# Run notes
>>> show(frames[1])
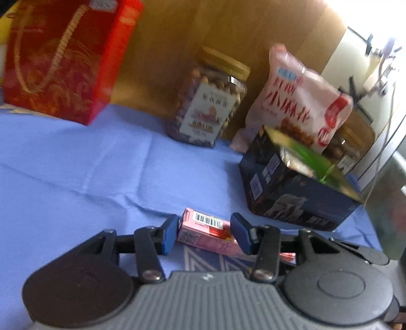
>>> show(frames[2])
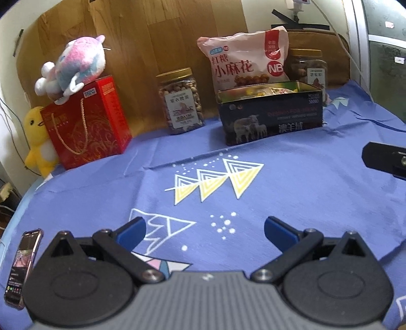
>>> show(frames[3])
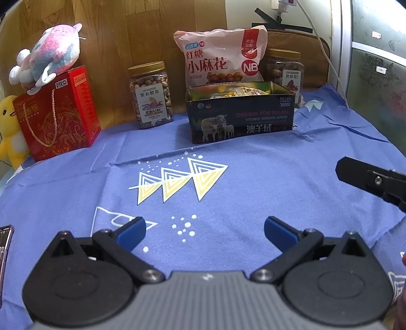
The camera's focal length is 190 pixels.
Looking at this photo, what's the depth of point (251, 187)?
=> Maybe 24.8 cm.
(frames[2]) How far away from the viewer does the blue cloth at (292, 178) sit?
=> Depth: 23.9 cm.
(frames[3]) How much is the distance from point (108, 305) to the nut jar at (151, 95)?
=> I'd say 42.6 cm.
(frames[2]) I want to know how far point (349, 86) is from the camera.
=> 46.9 cm from the camera.
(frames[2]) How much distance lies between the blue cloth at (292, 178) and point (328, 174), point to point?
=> They're about 5.7 cm apart.
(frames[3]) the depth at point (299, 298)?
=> Point (299, 298) sits about 4.4 cm away.
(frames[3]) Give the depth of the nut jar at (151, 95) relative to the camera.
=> 39.3 cm, roughly.
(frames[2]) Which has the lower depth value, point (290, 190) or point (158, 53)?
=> The closer one is point (290, 190).
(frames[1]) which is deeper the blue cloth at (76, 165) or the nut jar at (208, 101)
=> The nut jar.
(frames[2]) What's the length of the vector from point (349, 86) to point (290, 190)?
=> ~56.4 cm
